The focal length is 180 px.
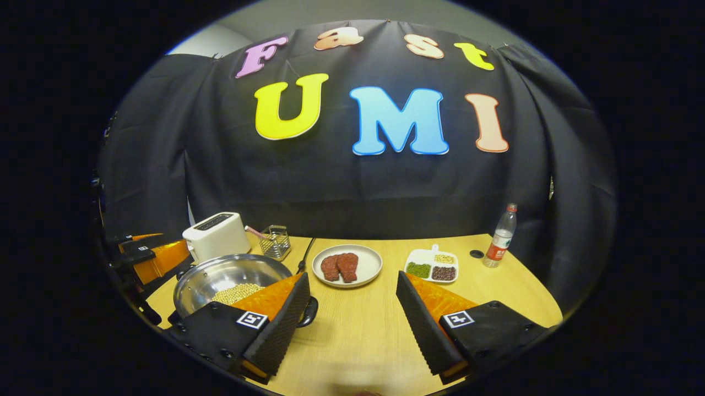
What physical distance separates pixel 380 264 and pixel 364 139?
47.6 cm

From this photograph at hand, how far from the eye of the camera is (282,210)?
0.715 metres

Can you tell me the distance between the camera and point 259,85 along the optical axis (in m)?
0.543

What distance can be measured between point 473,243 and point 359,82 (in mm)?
846

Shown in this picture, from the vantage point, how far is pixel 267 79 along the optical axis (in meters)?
0.539

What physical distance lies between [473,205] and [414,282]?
2.211 ft

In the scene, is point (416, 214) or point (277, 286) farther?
point (416, 214)

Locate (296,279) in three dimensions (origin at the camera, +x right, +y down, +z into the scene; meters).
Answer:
(-0.048, 0.073, 0.130)

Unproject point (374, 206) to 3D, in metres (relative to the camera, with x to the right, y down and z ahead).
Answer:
(0.078, 0.017, 0.670)

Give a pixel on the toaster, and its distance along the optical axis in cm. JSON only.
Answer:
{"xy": [216, 235], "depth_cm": 38.1}

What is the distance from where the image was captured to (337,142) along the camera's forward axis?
611 mm

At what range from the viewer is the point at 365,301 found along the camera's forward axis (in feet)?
1.214

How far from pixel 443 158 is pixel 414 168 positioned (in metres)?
0.122

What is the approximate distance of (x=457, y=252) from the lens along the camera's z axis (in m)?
0.530

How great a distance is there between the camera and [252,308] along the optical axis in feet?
0.250

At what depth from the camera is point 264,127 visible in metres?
0.602

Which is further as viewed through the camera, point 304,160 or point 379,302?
point 304,160

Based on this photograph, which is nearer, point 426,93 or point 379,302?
point 379,302

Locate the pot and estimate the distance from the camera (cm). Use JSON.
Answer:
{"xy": [220, 275], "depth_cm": 30.7}
